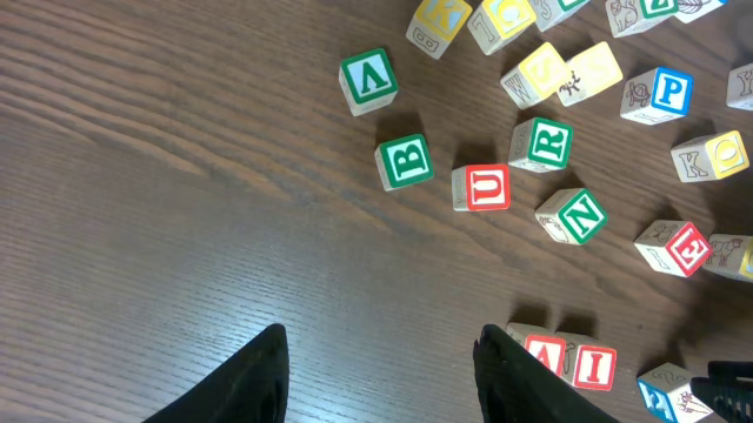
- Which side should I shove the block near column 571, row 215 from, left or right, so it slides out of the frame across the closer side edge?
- left
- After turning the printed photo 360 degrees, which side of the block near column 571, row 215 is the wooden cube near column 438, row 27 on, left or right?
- left
